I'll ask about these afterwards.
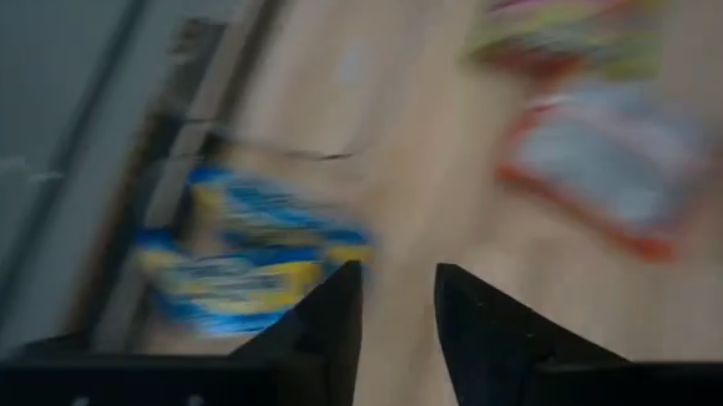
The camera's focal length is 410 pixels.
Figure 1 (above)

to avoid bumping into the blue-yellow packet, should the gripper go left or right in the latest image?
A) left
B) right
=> B) right
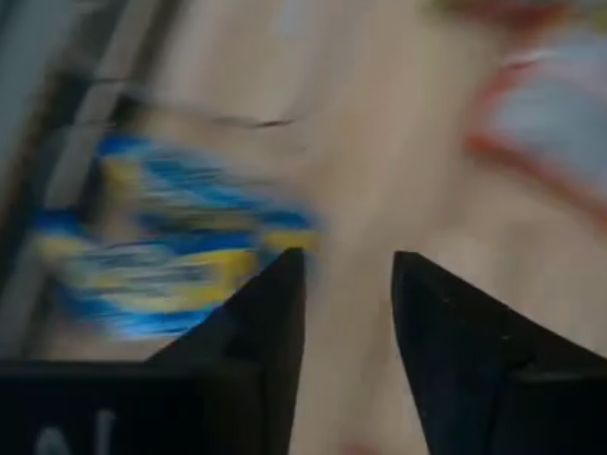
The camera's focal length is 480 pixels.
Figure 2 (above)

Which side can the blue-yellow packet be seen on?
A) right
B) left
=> B) left
